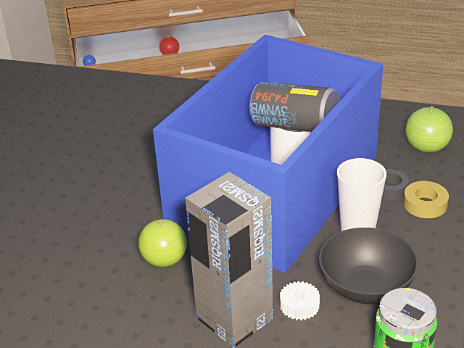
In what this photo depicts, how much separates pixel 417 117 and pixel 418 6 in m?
2.634

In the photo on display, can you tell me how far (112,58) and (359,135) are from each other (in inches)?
69.28

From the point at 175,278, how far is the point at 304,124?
0.286 meters

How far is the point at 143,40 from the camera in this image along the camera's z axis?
2872 mm

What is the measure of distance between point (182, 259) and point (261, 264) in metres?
0.199

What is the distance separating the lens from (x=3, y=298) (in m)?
1.114

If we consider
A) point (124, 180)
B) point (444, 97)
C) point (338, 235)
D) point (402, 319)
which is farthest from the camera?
point (444, 97)

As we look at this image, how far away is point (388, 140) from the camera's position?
136.7cm

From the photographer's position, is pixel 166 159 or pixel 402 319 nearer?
pixel 402 319

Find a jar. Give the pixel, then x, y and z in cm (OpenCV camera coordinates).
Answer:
(405,320), at (19.1, 16.1, 92.0)

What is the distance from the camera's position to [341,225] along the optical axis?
1166mm

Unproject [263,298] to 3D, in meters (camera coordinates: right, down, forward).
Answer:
(0.039, 0.152, 1.027)

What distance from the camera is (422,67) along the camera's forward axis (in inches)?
132.46

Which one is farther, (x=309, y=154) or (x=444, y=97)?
(x=444, y=97)

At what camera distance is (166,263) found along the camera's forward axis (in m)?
1.124

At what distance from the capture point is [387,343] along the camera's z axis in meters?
0.938

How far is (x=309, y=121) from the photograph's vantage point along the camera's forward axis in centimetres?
118.8

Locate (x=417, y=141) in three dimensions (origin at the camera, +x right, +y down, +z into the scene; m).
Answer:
(0.289, -0.051, 1.305)

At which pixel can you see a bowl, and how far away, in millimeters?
(367, 263), 1129 millimeters
